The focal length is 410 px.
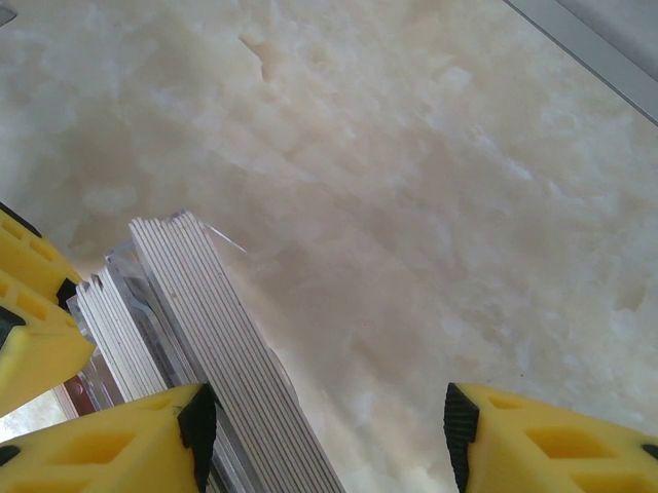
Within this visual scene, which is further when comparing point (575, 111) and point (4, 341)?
point (575, 111)

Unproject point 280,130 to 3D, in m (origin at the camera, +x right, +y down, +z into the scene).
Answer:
(-0.025, -0.061, 0.206)

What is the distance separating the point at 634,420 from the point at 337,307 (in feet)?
0.511

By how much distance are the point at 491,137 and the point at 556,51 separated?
6.2 cm

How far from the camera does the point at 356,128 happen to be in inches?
8.15

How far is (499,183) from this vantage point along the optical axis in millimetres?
207

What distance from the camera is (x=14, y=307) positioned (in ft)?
0.372

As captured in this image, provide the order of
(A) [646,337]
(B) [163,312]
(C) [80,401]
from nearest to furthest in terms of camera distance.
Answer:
(B) [163,312] < (C) [80,401] < (A) [646,337]

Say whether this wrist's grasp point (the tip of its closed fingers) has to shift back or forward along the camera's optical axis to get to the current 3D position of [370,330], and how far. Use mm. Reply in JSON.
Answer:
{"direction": "forward", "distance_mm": 103}

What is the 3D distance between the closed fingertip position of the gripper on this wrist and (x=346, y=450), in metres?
0.113

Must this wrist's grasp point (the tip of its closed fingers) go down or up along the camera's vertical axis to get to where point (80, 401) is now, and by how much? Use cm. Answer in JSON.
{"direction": "down", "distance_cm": 3.2}

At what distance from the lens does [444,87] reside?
0.211 m

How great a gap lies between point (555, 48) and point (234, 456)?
0.808 ft

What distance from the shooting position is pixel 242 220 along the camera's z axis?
200 mm

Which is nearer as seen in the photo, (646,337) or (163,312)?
(163,312)

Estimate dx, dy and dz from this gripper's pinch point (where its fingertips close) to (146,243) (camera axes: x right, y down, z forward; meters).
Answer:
(-0.044, -0.037, 0.003)

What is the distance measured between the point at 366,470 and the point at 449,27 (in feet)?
0.755

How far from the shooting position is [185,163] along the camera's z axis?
202 mm

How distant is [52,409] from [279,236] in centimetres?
13.2

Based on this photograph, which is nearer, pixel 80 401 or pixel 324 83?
pixel 80 401

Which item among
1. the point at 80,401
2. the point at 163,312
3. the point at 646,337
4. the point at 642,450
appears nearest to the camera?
the point at 642,450

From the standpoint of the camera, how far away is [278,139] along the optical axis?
20.5 cm

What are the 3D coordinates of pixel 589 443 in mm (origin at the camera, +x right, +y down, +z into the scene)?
(43, 32, 66)

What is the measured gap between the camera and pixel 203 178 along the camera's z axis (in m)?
0.201

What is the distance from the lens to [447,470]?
0.623ft

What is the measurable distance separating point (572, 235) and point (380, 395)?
0.415 feet

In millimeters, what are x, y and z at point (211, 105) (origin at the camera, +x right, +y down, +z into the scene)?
(-60, -74, 206)
